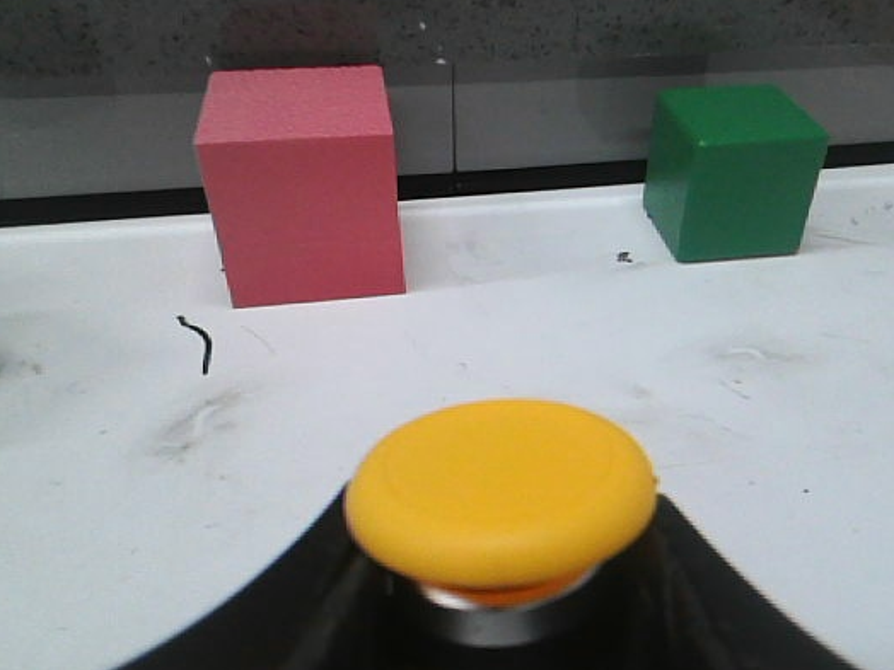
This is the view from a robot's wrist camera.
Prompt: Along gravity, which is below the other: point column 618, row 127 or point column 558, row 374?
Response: point column 558, row 374

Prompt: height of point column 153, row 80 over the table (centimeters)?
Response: 5.4

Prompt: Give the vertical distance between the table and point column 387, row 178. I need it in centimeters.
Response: 4.5

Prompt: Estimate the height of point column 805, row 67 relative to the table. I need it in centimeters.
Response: 4.8

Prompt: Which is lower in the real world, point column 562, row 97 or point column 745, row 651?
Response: point column 562, row 97

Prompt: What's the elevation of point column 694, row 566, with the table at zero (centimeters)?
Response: 8.9

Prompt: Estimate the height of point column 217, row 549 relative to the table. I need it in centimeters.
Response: 0.0

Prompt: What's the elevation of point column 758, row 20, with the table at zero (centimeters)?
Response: 6.9

